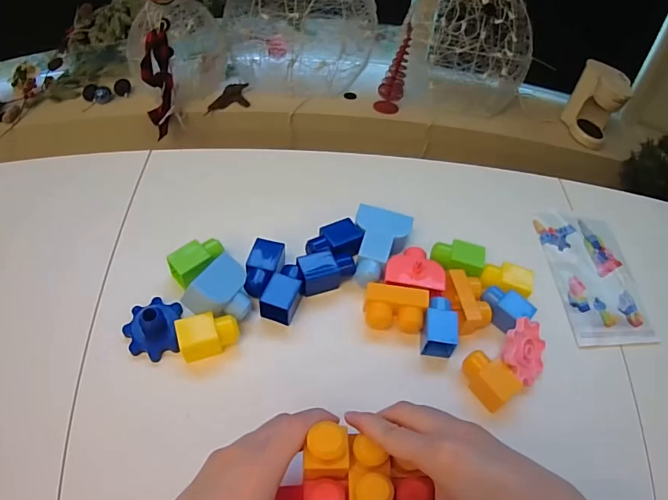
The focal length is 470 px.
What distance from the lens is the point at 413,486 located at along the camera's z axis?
0.978 feet

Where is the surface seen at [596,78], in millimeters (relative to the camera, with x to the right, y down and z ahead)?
(787, -559, 1225)

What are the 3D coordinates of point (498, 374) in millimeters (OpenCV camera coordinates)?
(154, 113, 408)

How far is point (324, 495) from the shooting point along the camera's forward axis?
11.73 inches

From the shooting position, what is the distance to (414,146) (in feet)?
4.453

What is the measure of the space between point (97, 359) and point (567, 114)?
59.32 inches

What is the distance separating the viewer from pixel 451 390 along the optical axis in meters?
0.428

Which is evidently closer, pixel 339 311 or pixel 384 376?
pixel 384 376

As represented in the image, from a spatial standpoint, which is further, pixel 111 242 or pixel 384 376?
pixel 111 242

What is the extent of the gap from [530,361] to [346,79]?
109.0cm

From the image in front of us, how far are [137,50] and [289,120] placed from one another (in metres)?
0.472

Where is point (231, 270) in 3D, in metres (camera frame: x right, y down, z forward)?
(-0.102, 0.019, 0.463)

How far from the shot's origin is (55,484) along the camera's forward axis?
33.3cm

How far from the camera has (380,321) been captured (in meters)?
0.457

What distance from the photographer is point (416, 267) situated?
46.8 cm

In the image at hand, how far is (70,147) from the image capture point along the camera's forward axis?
115.2cm

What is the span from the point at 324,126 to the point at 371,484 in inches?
45.32

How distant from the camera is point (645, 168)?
3.313ft

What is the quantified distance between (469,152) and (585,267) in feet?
2.912

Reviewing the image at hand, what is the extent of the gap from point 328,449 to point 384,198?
34.7cm
